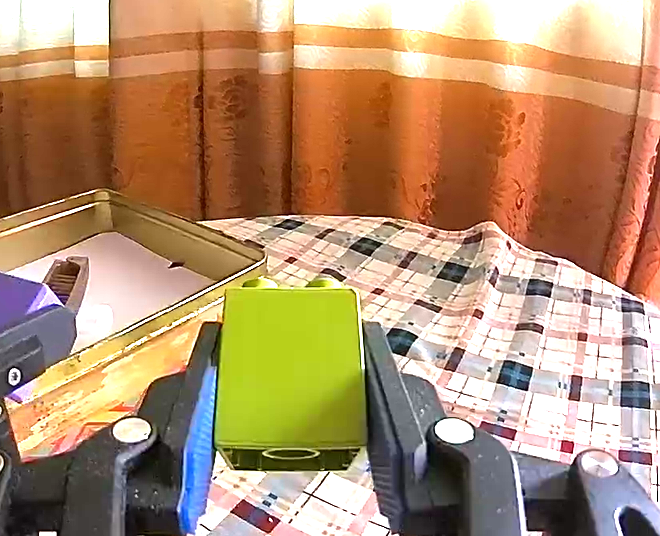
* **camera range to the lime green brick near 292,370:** 0.10 m
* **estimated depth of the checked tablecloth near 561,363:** 0.29 m
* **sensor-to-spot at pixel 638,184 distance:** 0.54 m
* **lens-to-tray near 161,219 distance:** 0.37 m
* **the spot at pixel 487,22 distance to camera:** 0.59 m
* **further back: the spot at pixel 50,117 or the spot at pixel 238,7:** the spot at pixel 50,117
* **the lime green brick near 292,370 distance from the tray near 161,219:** 0.30 m
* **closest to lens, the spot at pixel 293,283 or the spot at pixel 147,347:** the spot at pixel 147,347
